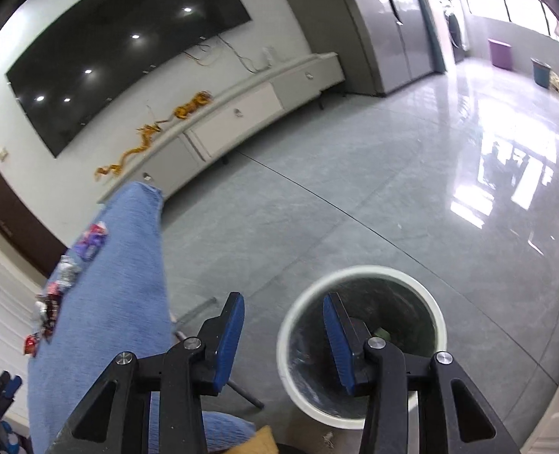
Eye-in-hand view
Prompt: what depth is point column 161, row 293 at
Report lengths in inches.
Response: It's roughly 11.5 inches from the lens.

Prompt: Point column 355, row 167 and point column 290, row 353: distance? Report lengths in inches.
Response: Just about 33.7 inches.

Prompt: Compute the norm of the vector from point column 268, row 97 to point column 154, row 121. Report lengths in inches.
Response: The distance is about 29.6 inches.

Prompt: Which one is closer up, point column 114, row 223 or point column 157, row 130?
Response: Pretty sure it's point column 114, row 223.

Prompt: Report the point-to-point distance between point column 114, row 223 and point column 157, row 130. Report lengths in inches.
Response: Best guess: 44.1 inches.

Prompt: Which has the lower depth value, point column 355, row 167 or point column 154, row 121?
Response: It's point column 355, row 167.

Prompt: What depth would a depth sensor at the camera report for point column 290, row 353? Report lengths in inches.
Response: Its depth is about 12.7 inches.

